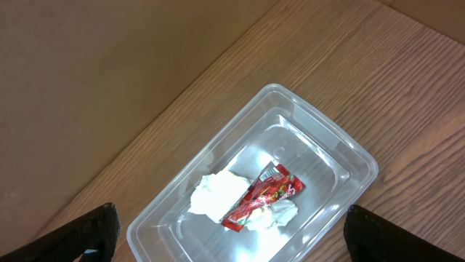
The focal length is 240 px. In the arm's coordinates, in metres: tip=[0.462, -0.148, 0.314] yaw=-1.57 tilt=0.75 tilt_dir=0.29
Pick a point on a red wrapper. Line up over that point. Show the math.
Red wrapper: at (277, 185)
Spot straight below the gripper: (278, 204)
Offset right in the picture ≈ -0.001 m
Offset up in the picture ≈ 0.028 m
Picture right, in the arm's axes = (cos(yaw), sin(yaw)) = (cos(-1.57), sin(-1.57)) = (0.001, -1.000)
Picture up, in the arm's axes = (-sin(yaw), cos(yaw)) = (1.000, 0.001)
Move = offset right * picture right + offset up * picture up = -0.001 * (0.001, -1.000) + 0.028 * (1.000, 0.001) = (0.028, 0.001) m
Goal = tip + move = (0.462, -0.148) + (0.028, 0.001) = (0.490, -0.147) m
Distance to move = sqrt(0.028^2 + 0.001^2) = 0.028 m
Lined up already (within 0.02 m)? 0.028 >= 0.02, so no
